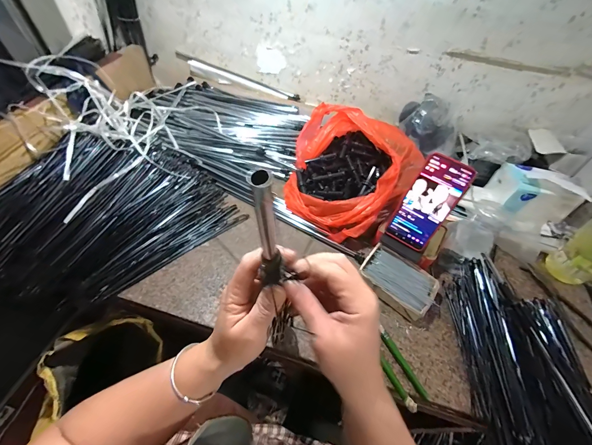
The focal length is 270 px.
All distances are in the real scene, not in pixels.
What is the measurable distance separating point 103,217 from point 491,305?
70.9 cm

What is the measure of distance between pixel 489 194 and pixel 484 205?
7.1 cm

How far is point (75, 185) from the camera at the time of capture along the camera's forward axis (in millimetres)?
509

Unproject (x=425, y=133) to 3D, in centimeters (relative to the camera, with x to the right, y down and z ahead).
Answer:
(31.5, -21.7, 65.1)

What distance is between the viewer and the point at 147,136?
1.932 feet

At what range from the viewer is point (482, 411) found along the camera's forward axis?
1.297 feet

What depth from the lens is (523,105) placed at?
650 millimetres

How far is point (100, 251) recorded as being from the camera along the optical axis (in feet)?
1.54

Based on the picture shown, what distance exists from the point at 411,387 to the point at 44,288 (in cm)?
59.5

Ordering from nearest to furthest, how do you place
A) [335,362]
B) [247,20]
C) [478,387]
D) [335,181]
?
[335,362], [478,387], [335,181], [247,20]

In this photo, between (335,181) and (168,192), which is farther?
(335,181)

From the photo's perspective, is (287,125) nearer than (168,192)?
No

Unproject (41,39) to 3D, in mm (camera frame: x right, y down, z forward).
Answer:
(-534, -384, 561)

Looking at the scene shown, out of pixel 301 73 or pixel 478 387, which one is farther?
pixel 301 73

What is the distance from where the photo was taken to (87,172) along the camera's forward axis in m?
0.52

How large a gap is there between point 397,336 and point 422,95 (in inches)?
23.21

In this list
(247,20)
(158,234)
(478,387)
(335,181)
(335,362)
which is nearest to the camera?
(335,362)

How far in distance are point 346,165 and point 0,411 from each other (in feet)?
2.59

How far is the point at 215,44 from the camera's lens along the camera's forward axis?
0.75 metres

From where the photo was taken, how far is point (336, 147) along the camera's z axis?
2.039 ft

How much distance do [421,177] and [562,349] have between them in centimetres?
36.3

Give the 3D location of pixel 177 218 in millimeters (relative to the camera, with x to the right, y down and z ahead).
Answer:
(-239, -8, 542)

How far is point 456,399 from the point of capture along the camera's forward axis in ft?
1.33
